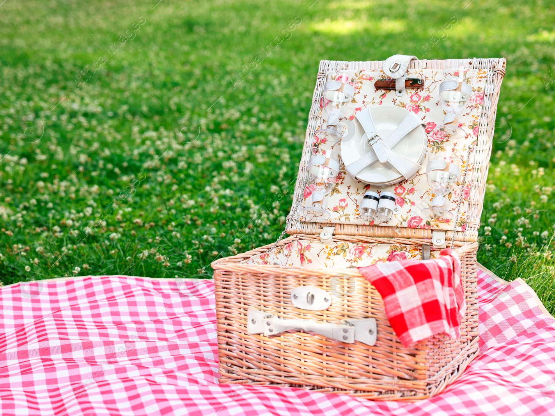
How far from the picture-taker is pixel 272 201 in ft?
13.2

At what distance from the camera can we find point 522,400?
1.98m

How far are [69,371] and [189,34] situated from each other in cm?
762

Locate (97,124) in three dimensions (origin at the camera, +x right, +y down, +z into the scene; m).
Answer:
(-1.86, -0.87, 5.88)

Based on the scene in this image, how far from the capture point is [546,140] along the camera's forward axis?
4.88 metres

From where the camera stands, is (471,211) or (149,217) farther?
(149,217)

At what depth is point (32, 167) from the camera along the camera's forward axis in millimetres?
4961

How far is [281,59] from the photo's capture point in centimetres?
762

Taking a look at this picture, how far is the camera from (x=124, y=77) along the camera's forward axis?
7263 mm

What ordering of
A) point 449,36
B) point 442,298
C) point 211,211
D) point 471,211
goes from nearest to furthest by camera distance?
point 442,298, point 471,211, point 211,211, point 449,36

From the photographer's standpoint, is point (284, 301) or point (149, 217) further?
point (149, 217)

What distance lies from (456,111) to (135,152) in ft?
10.4

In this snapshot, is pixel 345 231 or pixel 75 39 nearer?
pixel 345 231

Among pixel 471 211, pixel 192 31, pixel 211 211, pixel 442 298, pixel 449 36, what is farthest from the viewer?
pixel 192 31

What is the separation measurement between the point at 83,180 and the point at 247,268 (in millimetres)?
3007

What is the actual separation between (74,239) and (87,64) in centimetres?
462

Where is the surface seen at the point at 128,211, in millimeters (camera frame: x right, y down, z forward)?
(-1072, 25, 4102)

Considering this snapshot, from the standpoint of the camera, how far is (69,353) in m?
2.49

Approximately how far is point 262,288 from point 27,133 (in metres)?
4.44

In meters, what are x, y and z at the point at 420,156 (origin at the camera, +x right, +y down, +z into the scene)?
(0.66, -0.24, 2.65)

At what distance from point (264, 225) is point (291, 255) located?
857mm

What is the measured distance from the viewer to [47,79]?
23.7 ft

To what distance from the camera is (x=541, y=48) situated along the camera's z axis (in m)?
6.84
